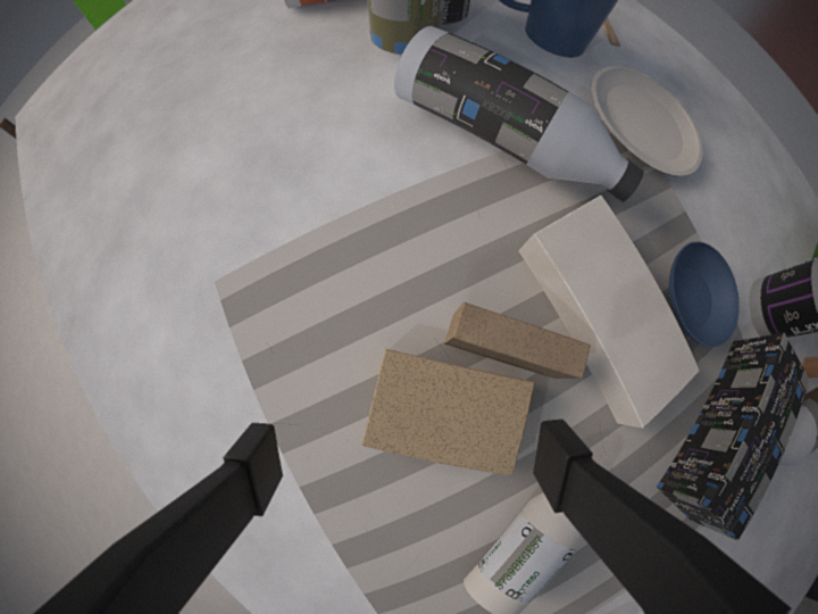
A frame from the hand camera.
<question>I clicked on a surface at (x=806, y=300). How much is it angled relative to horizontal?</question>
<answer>about 90°</answer>
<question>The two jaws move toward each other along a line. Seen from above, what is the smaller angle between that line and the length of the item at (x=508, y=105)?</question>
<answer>about 33°</answer>
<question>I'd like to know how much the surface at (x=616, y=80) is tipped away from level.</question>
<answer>about 24°</answer>
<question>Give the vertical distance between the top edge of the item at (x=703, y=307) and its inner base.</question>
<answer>about 1.9 centimeters</answer>
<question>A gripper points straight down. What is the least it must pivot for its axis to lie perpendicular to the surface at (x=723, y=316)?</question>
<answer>about 47°</answer>
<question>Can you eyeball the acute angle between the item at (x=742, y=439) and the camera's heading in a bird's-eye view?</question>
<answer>about 38°</answer>
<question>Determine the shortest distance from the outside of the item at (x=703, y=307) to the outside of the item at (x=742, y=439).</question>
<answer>about 2.6 centimeters</answer>
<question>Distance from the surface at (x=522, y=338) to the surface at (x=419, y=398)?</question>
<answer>about 6.5 centimeters</answer>
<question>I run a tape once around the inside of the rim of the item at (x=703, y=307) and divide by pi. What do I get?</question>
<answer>about 8.0 centimeters</answer>
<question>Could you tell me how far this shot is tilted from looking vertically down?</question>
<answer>about 10°</answer>
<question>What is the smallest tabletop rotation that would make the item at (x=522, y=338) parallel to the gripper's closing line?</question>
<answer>about 19°</answer>
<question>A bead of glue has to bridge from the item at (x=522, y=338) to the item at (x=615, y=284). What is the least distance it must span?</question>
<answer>about 1.2 centimeters</answer>
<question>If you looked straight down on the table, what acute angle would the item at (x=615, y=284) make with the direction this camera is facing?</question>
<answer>about 34°</answer>
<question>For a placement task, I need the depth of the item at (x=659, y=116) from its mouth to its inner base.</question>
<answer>about 0.9 centimeters</answer>
